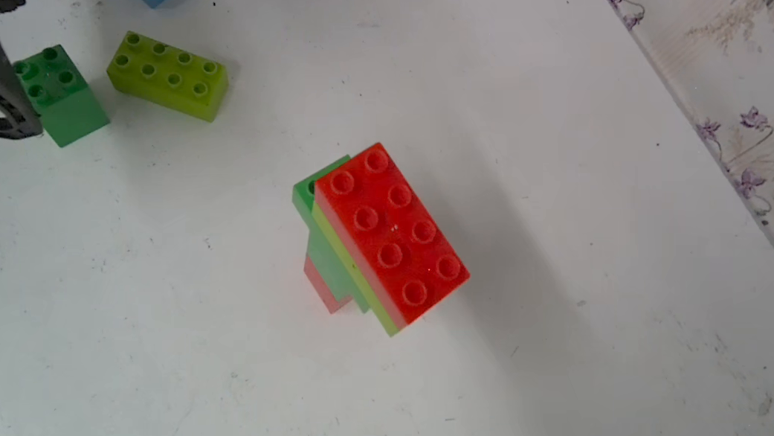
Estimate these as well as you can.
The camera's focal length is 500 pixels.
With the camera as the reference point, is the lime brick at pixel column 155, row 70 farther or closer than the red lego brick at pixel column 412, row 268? farther
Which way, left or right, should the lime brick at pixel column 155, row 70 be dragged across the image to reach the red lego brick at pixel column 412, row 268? right
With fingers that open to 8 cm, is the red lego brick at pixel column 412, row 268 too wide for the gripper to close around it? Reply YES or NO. NO
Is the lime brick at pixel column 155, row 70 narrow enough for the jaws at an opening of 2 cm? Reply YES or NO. NO
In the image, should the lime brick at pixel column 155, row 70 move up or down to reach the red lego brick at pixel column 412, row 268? down
